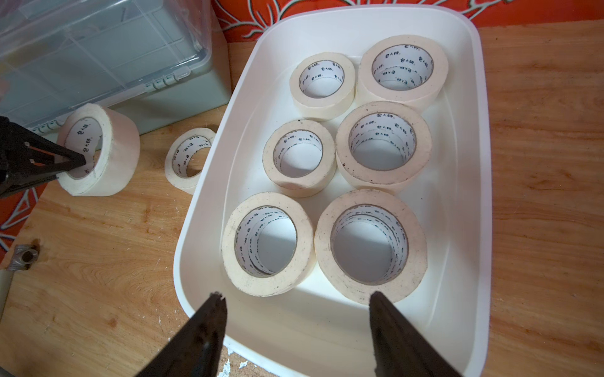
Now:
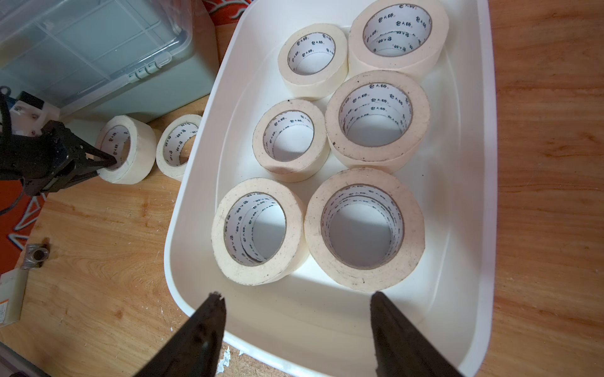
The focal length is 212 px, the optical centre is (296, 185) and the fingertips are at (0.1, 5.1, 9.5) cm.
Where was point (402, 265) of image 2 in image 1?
[406, 282]
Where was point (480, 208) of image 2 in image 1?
[478, 233]
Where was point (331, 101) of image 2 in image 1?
[341, 125]
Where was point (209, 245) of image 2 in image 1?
[219, 254]
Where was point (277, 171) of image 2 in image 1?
[287, 186]
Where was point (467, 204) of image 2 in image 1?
[465, 229]
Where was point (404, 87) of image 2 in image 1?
[409, 119]
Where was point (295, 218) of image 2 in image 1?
[305, 232]
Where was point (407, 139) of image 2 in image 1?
[412, 166]
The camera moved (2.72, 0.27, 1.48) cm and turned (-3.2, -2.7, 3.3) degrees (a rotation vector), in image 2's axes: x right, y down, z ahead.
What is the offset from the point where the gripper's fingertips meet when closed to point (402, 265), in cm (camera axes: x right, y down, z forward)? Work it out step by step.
Match in image 1: (406, 282)
Lens distortion: small
Corrected for the turn = (406, 282) rotated by (3.2, 2.7, -3.3) degrees = (421, 264)
Shift in x = 421 - 402 = 19 px
Pixels from centre = 421 - 296 = 125 px
Depth = (focal length * move right - pixels from centre * move ahead) / shift = (212 * 2.72 - 125 * 1.48) / 19 = (576.64 - 185) / 19 = 391.64 / 19 = 20.6 cm
Right of the camera: about 10.3 cm
Down from the camera: about 7.3 cm
From the fingertips = (right, down, depth) - fingertips = (10.3, 7.3, 20.6) - (0.1, 5.1, 9.5) = (10.2, 2.2, 11.1) cm
If I closed now, would that point be between the fingertips? no
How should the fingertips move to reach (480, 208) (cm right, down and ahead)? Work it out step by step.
Match in image 1: (478, 233)
Lens distortion: small
Corrected for the turn = (478, 233) rotated by (3.2, 2.7, -3.3) degrees = (496, 211)
Shift in x = 496 - 480 = 16 px
Pixels from centre = 496 - 296 = 200 px
Depth = (focal length * move right - pixels from centre * move ahead) / shift = (212 * 2.72 - 200 * 1.48) / 16 = (576.64 - 296) / 16 = 280.64 / 16 = 17.5 cm
Right of the camera: about 15.3 cm
Down from the camera: about 1.8 cm
From the fingertips = (right, down, depth) - fingertips = (15.3, 1.8, 17.5) - (0.1, 5.1, 9.5) = (15.2, -3.3, 8.0) cm
If I closed now, would that point be between the fingertips? no
